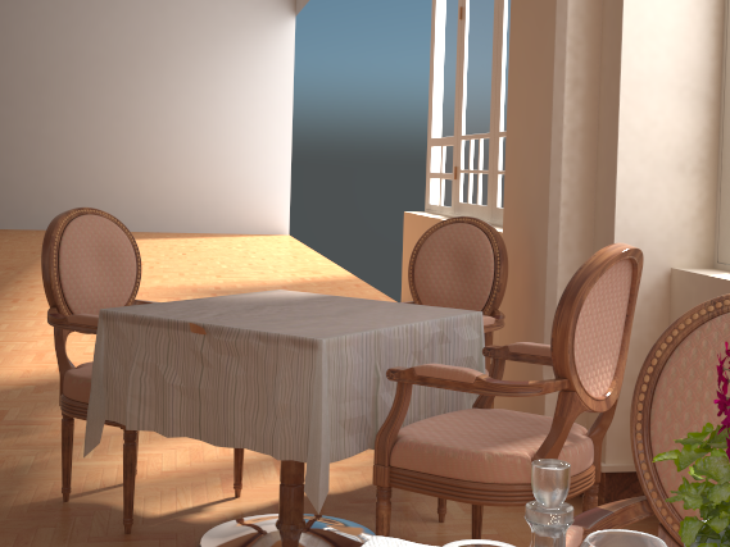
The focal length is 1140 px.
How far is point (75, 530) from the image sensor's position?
3.42m

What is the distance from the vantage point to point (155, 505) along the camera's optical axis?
12.1 feet

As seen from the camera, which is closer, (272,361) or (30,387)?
(272,361)

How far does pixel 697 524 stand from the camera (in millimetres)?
739

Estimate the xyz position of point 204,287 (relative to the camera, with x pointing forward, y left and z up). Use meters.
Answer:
(10.08, 1.40, -0.12)

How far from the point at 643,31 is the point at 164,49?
14736mm

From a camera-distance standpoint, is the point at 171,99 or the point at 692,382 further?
the point at 171,99

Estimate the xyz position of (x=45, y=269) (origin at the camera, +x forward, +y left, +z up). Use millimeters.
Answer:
(3635, 1004, 14)

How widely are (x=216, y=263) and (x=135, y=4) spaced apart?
652cm

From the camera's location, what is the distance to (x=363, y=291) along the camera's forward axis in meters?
10.1

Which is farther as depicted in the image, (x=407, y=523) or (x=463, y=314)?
(x=407, y=523)

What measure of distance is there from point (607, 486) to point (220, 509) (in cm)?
124

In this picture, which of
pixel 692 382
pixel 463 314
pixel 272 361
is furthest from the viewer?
pixel 463 314

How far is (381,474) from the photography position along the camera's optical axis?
2830 mm

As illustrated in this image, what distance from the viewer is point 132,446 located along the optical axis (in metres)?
3.37

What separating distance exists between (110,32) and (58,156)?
2056 mm

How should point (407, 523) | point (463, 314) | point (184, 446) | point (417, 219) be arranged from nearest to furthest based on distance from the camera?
1. point (463, 314)
2. point (407, 523)
3. point (184, 446)
4. point (417, 219)

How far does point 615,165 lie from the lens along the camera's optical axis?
11.9 feet

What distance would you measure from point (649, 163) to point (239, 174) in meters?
14.6

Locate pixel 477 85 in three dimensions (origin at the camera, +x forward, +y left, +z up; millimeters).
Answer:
(6637, -666, 1112)

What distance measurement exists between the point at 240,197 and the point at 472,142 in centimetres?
1148

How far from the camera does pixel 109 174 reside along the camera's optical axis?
1755 cm

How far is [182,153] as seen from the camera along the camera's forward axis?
697 inches
